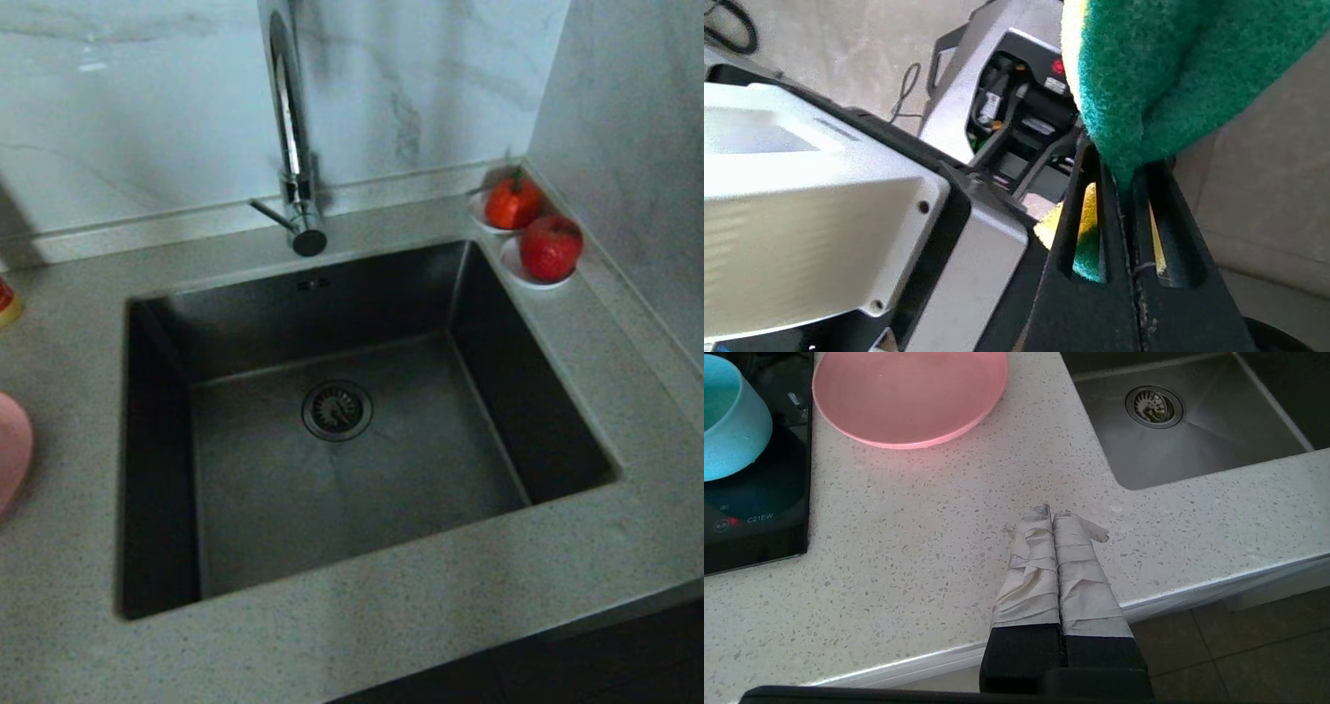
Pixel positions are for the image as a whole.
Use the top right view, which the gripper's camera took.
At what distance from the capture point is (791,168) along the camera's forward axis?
288mm

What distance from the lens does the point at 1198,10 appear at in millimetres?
94

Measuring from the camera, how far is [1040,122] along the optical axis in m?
1.010

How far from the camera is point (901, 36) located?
1.311 m

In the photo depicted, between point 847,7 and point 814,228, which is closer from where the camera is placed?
point 814,228

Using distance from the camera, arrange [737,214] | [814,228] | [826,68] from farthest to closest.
[826,68] > [814,228] > [737,214]

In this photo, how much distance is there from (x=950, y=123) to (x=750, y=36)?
0.884 m

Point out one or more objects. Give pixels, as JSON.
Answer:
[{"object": "yellow-and-green sponge", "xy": [1179, 29]}]

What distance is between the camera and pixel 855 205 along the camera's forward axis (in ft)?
1.045

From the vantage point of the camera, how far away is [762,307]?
28.7cm

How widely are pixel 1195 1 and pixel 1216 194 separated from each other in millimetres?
1126

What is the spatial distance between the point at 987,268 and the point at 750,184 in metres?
0.182

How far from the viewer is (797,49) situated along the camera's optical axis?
1.482m

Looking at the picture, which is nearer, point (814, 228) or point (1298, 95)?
point (814, 228)

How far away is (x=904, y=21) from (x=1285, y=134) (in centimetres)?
102.4

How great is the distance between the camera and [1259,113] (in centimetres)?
98.9

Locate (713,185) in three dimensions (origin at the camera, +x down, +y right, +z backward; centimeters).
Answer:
(0.4, -14.1, -23.4)

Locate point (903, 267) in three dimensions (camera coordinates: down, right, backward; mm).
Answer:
(75, -91, -389)
